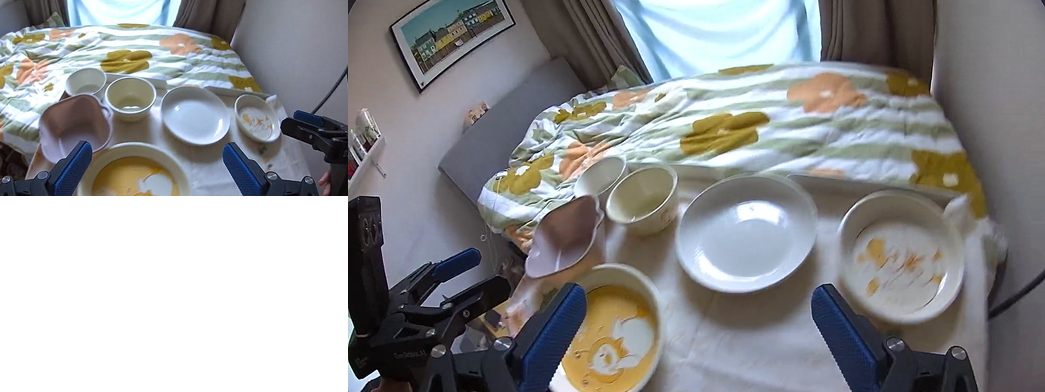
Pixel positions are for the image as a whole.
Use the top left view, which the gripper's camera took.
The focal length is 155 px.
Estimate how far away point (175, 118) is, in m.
0.365
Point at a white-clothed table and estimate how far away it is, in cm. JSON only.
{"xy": [211, 186], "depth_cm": 25.7}
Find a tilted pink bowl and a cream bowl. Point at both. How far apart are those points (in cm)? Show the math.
Tilted pink bowl: at (75, 125), depth ≈ 31.6 cm
Cream bowl: at (130, 98), depth ≈ 37.6 cm
Offset across the image ≈ 13.8 cm
Depth offset = 37.6 - 31.6 = 6.0 cm
Straight-line distance = sqrt(offset across the image^2 + depth offset^2) = sqrt(13.8^2 + 6.0^2) = 15.0 cm
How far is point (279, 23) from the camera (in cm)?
66.9
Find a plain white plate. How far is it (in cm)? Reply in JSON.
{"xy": [195, 115], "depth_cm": 37.7}
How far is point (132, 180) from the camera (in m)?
0.252
